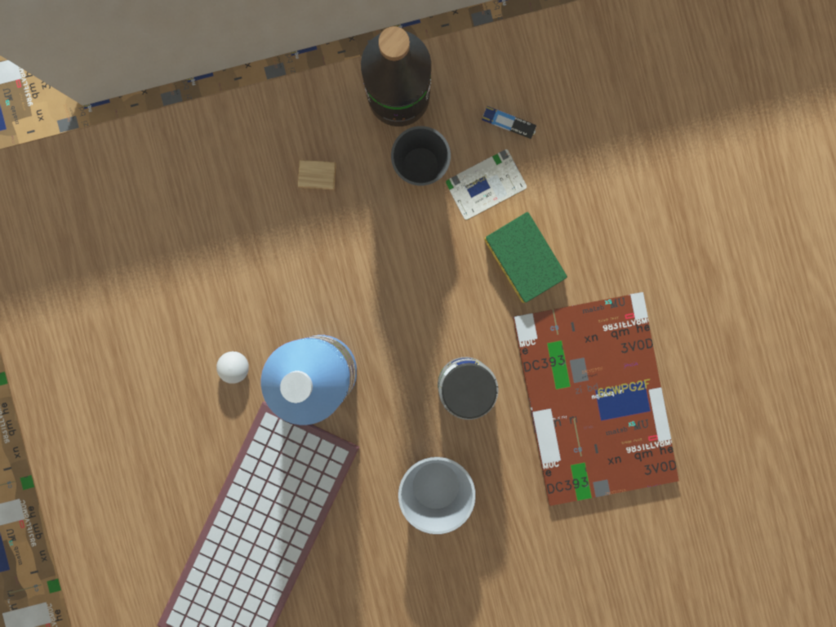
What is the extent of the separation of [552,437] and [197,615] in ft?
1.58

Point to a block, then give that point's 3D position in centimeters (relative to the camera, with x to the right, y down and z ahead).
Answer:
(317,175), at (-12.2, -16.7, 147.7)

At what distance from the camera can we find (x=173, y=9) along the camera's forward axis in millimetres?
1850

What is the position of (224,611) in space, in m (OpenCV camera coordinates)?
(-0.234, 0.360, 1.479)

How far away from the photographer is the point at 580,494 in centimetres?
148.2

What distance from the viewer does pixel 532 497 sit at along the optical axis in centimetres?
149.6

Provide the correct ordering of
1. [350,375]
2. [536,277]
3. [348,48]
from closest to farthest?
[350,375], [536,277], [348,48]

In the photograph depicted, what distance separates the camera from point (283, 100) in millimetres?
1494

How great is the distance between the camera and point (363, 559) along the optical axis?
1496mm

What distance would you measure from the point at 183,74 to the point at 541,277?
1.08 m

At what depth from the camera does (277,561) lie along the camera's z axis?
58.23 inches

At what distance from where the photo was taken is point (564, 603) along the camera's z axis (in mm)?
1496

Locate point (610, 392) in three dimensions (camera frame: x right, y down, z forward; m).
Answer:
(0.233, 0.096, 1.482)

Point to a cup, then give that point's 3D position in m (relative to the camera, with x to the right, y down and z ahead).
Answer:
[420, 155], at (0.003, -0.193, 1.490)

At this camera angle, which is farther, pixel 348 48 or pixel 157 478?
pixel 348 48

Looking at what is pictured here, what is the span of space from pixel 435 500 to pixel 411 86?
511mm

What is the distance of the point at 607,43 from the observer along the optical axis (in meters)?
1.49

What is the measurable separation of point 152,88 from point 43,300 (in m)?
0.92
